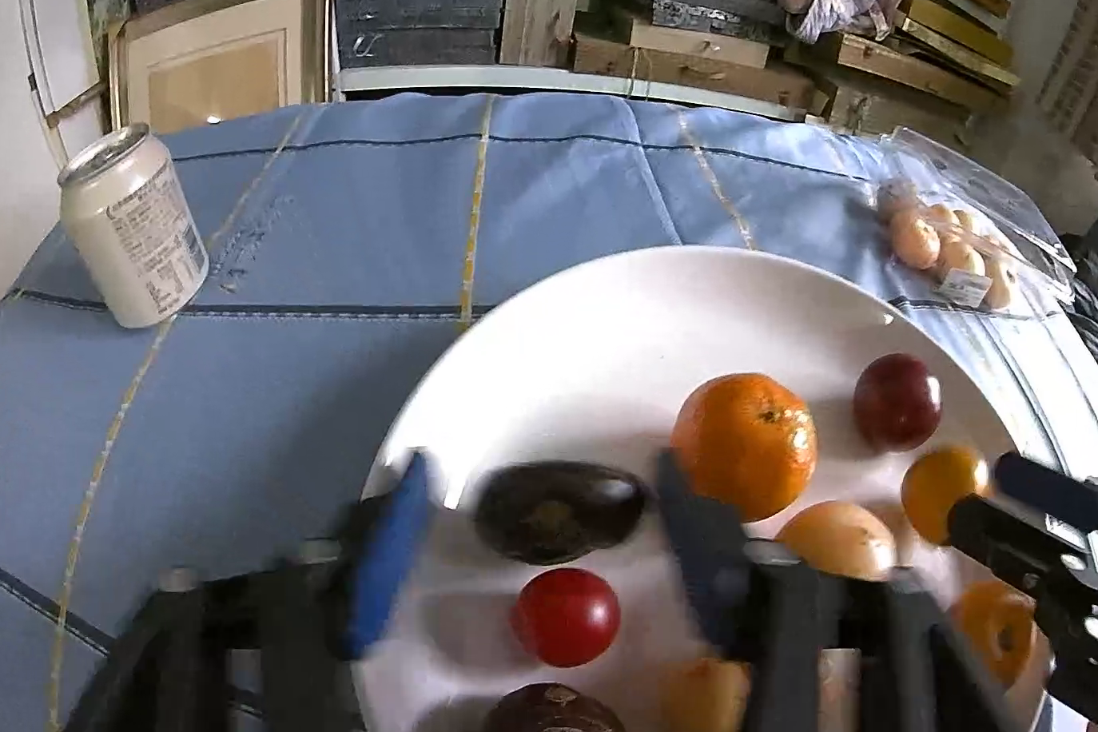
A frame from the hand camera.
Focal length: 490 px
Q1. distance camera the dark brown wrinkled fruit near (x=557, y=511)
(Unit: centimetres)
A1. about 10.5 centimetres

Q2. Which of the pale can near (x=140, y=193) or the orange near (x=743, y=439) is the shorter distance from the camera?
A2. the orange

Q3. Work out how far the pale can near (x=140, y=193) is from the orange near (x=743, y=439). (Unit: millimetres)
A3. about 246 millimetres

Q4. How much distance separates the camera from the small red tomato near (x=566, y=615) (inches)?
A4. about 4.1 inches

